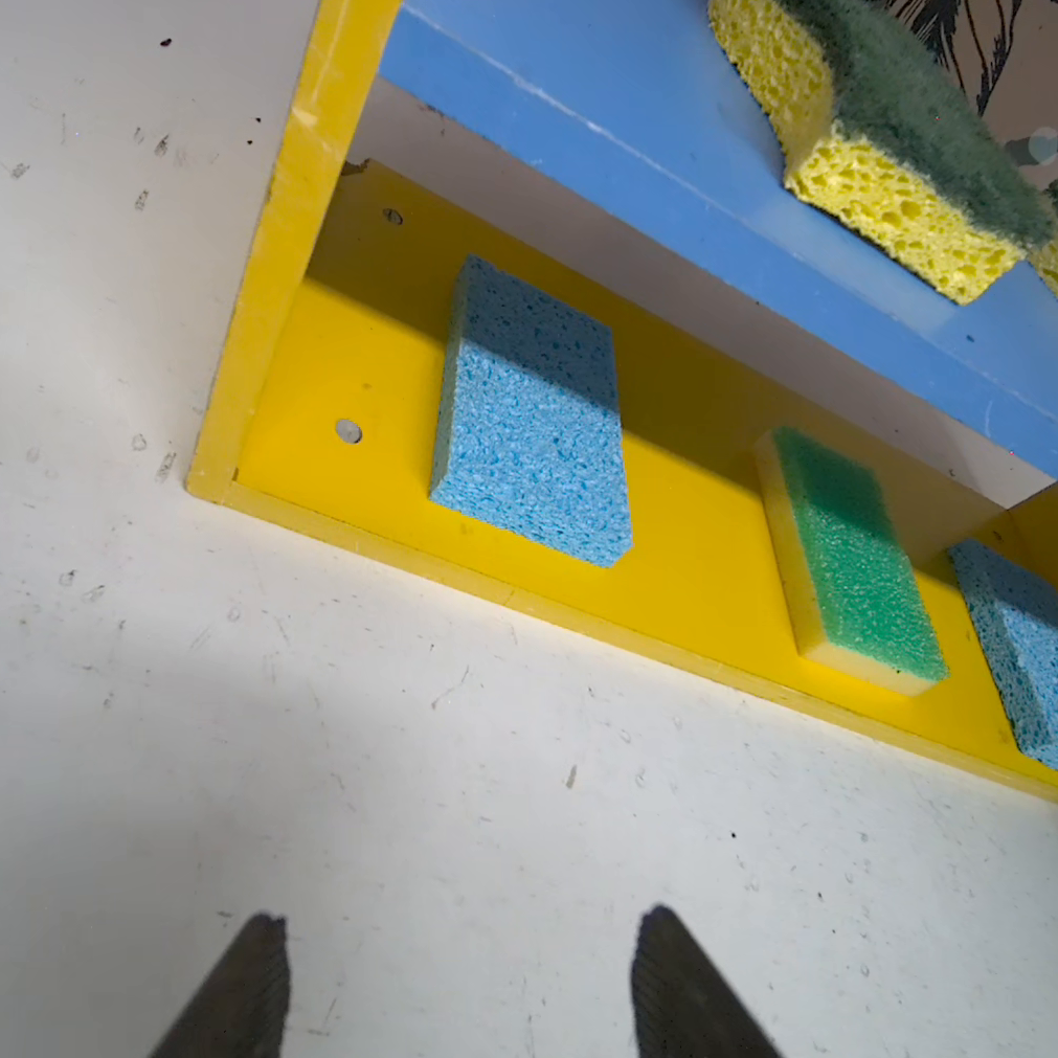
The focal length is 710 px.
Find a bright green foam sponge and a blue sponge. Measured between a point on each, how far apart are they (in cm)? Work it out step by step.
Bright green foam sponge: pixel (849, 575), depth ≈ 30.8 cm
Blue sponge: pixel (527, 444), depth ≈ 26.0 cm
Gap across the image ≈ 15.3 cm
Depth gap = 30.8 − 26.0 = 4.8 cm
Distance = √(gap across the image² + depth gap²) = √(15.3² + 4.8²) = 16.0 cm
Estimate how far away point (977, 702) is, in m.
0.344
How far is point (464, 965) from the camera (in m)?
0.186
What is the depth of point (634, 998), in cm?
9.5
